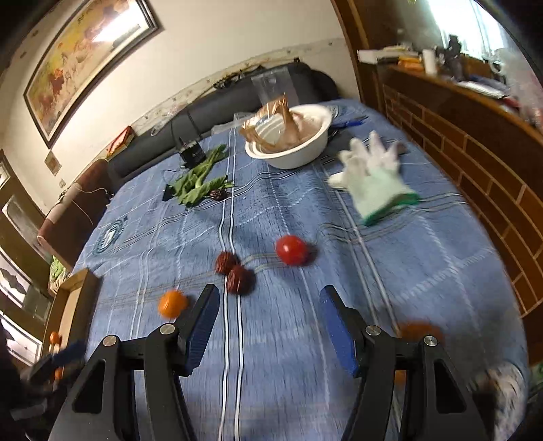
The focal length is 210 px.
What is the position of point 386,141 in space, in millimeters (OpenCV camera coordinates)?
(191, -150, 274)

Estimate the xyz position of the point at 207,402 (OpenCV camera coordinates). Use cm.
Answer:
(-5.4, 15.0, 13.5)

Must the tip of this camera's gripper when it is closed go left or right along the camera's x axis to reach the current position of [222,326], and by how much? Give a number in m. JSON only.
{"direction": "left", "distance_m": 0.046}

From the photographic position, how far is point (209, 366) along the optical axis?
160 millimetres

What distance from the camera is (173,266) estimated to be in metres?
0.268

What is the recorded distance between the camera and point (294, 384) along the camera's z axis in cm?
13.1

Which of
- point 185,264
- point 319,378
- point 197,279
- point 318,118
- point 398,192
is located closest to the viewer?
point 319,378

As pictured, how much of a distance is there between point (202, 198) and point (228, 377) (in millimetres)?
294

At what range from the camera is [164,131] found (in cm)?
117.5

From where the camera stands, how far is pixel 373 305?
151mm

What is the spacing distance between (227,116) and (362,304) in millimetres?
1273

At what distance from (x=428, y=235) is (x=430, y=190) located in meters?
0.072

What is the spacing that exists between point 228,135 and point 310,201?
41.9 cm

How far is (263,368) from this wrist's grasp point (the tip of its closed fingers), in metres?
0.077

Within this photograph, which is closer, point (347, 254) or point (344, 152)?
point (347, 254)

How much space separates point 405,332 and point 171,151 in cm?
151.4

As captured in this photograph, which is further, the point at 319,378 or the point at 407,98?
the point at 407,98

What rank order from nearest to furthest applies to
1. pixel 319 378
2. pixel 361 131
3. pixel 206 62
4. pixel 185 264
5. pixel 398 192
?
pixel 319 378, pixel 398 192, pixel 185 264, pixel 361 131, pixel 206 62

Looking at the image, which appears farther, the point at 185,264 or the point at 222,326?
the point at 185,264

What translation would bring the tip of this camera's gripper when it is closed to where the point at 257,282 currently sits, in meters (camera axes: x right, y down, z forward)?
(-0.012, 0.012, 0.077)

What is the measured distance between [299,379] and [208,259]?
17.5 centimetres

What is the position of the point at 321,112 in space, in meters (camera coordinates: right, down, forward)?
(0.085, -0.193, 0.284)

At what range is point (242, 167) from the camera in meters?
0.379

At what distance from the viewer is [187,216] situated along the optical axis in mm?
334

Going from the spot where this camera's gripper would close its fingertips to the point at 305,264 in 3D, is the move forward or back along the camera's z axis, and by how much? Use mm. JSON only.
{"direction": "forward", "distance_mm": 72}

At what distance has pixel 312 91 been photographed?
967mm

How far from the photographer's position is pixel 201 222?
30.8cm
